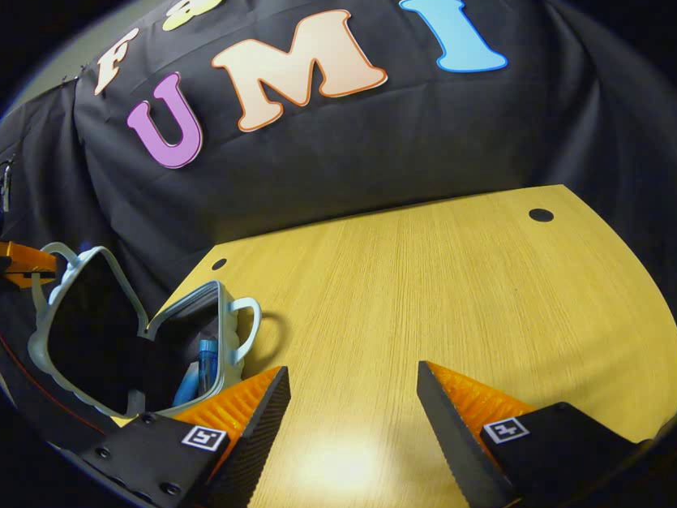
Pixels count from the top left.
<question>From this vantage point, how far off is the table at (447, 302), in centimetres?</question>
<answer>36.1</answer>
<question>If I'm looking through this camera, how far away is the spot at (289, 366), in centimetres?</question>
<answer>35.9</answer>
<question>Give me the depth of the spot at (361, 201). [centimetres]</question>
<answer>65.8</answer>
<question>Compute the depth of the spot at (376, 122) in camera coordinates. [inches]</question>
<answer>20.2</answer>
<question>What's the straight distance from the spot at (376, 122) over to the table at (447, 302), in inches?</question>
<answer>17.8</answer>
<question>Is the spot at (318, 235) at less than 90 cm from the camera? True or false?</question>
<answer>true</answer>
